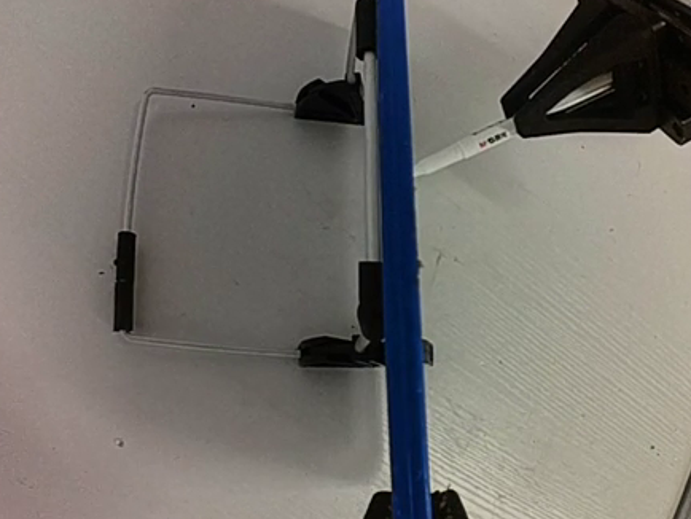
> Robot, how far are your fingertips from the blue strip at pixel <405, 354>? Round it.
4cm.
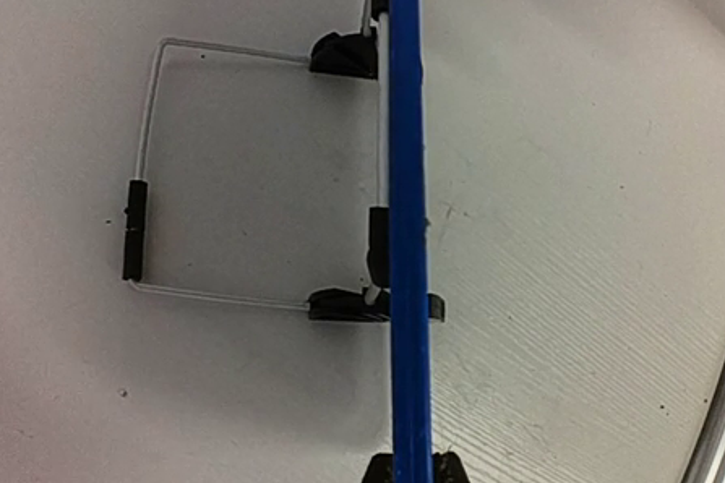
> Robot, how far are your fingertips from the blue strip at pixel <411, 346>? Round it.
3cm.
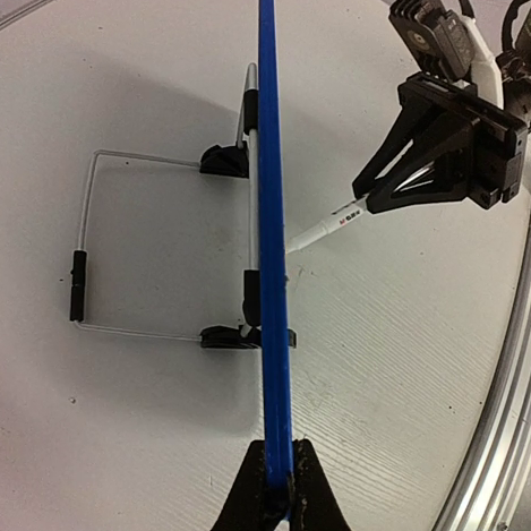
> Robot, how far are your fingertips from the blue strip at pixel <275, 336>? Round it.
4cm.
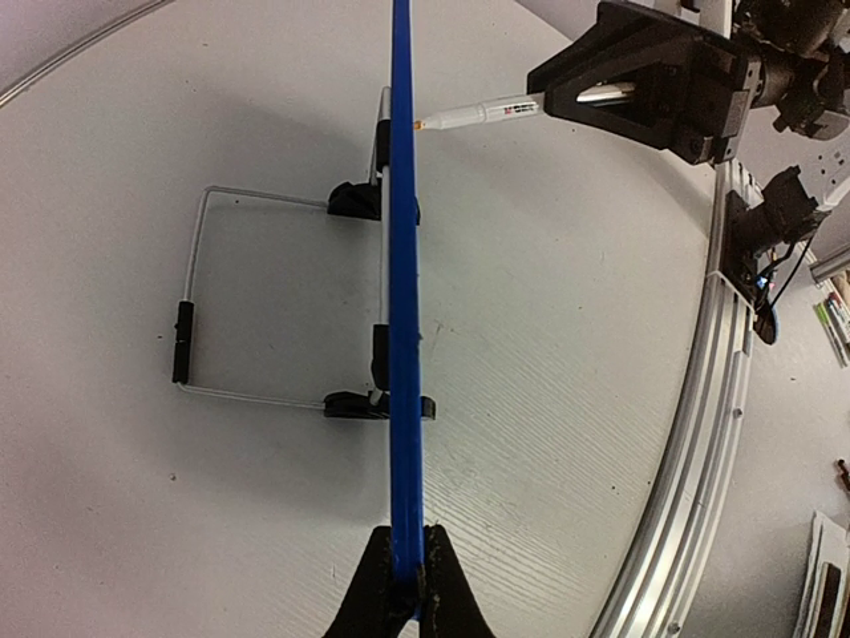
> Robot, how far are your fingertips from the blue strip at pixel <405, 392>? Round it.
4cm.
